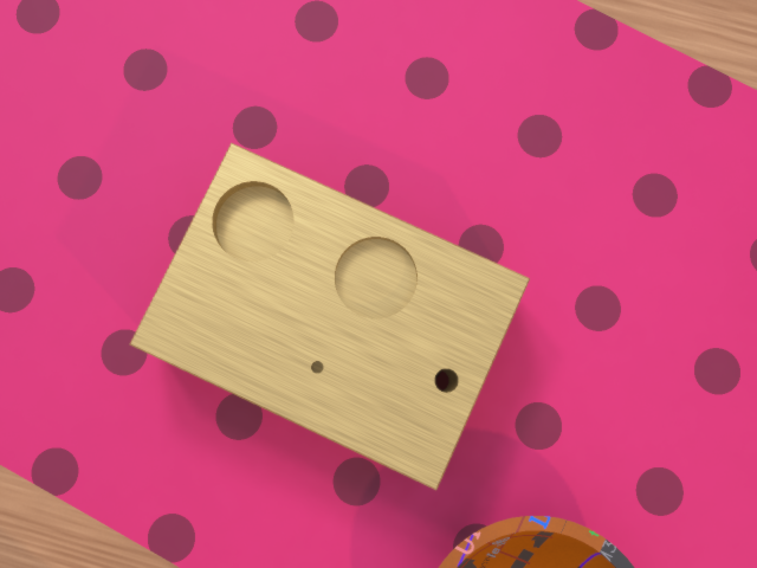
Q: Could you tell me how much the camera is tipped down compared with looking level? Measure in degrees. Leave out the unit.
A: 83
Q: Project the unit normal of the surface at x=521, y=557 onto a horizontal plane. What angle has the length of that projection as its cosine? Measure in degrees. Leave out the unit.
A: 49
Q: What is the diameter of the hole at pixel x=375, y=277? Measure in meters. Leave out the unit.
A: 0.03
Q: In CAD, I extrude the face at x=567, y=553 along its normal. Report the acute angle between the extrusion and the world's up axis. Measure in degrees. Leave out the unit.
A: 48
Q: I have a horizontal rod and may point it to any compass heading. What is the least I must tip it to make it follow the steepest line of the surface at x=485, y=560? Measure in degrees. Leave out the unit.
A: 46
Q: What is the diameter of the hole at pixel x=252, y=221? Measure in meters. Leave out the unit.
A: 0.03
